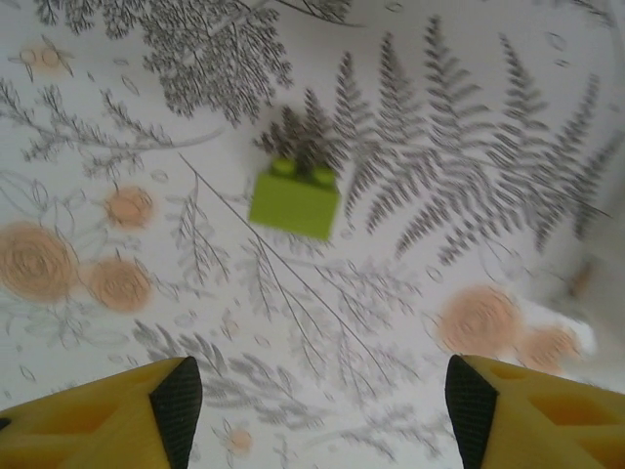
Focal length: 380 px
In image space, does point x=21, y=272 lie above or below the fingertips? Above.
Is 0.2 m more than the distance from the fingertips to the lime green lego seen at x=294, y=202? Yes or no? Yes.
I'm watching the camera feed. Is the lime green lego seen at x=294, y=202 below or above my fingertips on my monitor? Above.
